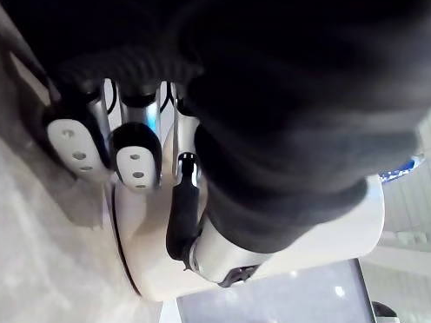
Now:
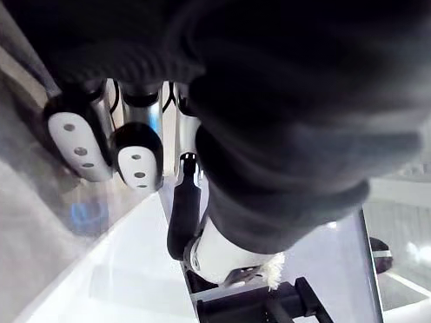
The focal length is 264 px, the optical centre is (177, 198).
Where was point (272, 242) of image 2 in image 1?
on the gripper
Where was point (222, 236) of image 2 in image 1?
on the gripper
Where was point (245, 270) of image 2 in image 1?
on the gripper
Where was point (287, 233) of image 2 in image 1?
on the gripper
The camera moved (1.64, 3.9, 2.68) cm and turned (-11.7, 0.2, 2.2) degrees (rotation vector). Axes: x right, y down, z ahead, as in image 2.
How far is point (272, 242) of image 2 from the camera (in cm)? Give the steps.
In image 1: it moves with the camera, so can't triangulate
Depth by eye ≈ 8.3 cm
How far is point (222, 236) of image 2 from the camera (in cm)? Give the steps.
In image 1: it moves with the camera, so can't triangulate
Depth by eye ≈ 8.6 cm
